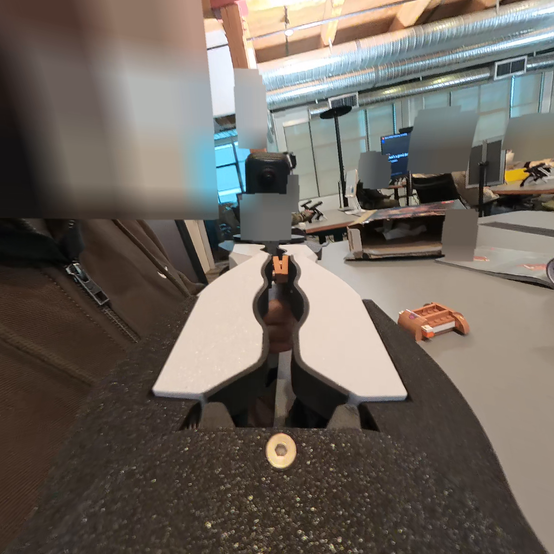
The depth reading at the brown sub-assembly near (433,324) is 28.4 centimeters.
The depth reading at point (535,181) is 208.9 centimeters.
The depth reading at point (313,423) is 21.3 centimeters.
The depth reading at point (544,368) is 22.0 centimeters.
